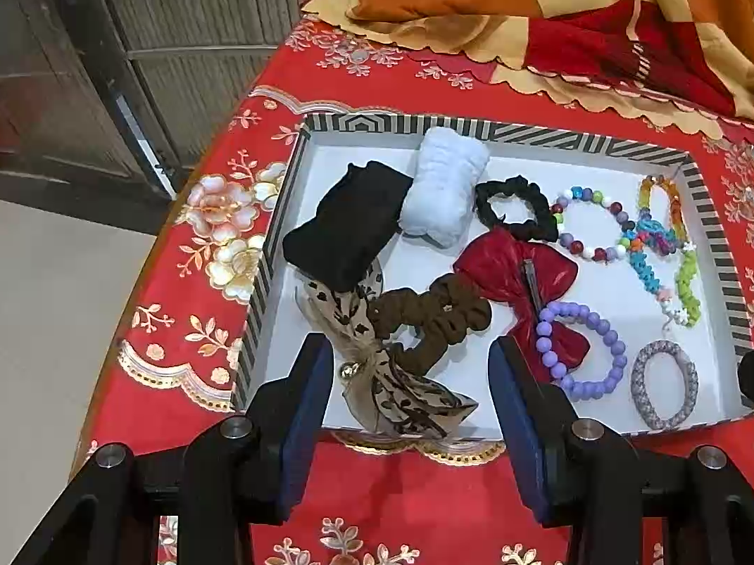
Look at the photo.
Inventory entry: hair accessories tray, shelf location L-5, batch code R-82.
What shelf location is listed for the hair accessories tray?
L-5
Looking at the picture, what's the actual width of the white scrunchie at <445, 186>?
Around 0.042 m
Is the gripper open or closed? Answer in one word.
Open
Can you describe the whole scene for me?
A shallow white box with a black and white striped rim sits on a red cloth with a floral pattern. It holds hair accessories such as scrunchies and bows, along with several bracelets. Two dark gripper fingers reach in from the bottom, and a patterned cloth in red, orange and cream lies at the top right.
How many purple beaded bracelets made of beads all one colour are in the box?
Just one
